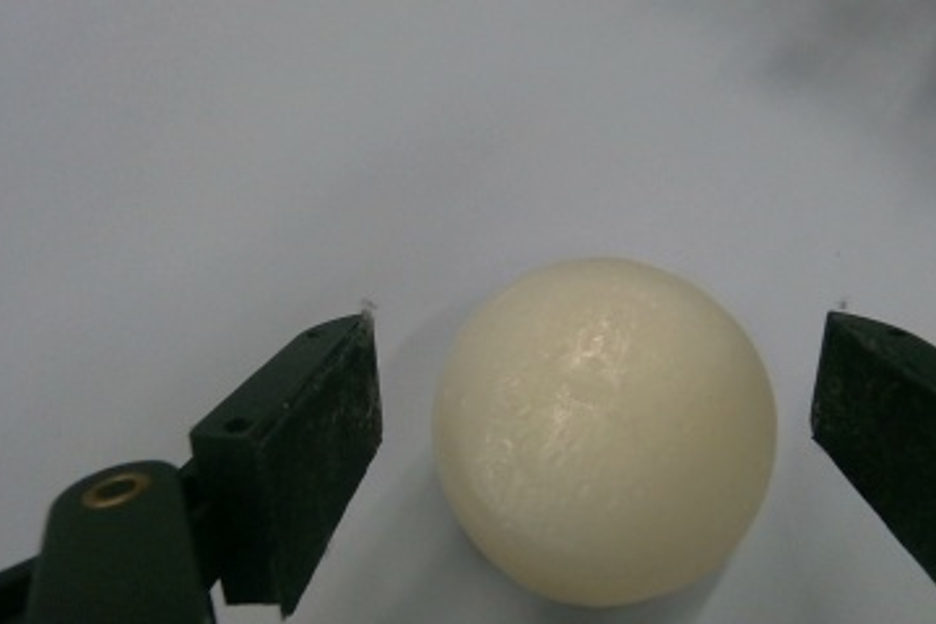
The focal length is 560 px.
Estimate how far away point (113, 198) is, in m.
0.164
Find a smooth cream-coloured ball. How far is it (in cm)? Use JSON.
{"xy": [604, 409], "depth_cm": 9.9}
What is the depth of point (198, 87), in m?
0.186
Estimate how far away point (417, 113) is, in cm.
18.1
